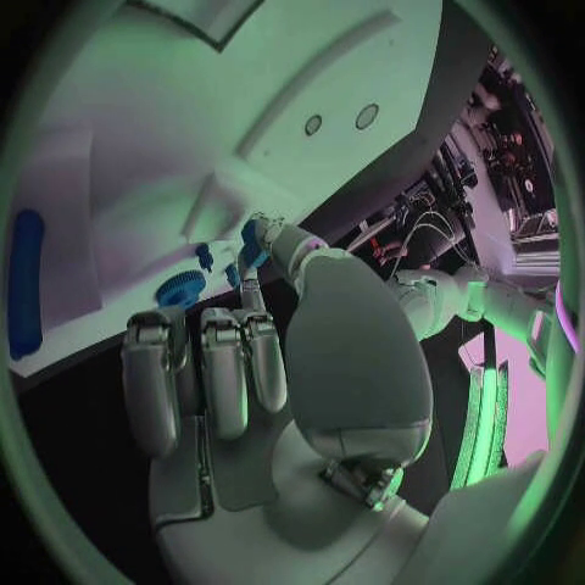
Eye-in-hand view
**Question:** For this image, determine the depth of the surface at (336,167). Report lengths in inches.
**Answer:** 5.5 in

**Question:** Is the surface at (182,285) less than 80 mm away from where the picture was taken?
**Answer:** No

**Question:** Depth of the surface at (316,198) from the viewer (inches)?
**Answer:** 7.1 in

